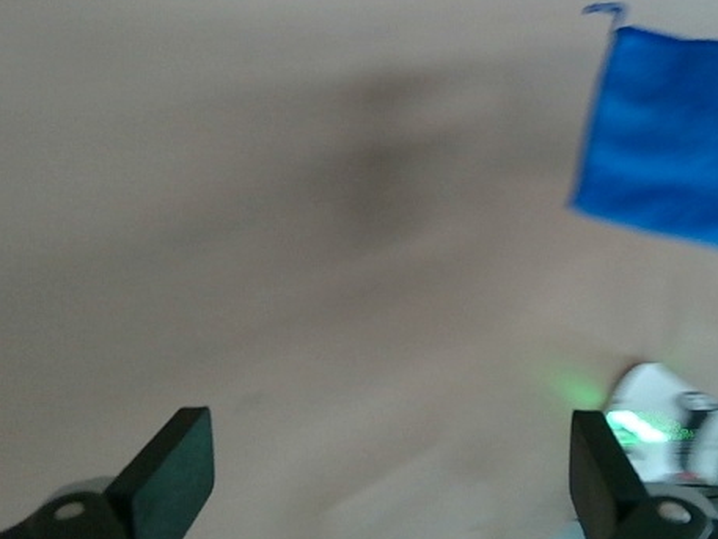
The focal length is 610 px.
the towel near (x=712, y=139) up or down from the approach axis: up
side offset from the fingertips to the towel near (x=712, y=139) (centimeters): right: 22.7
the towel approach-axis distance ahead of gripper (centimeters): 31.1
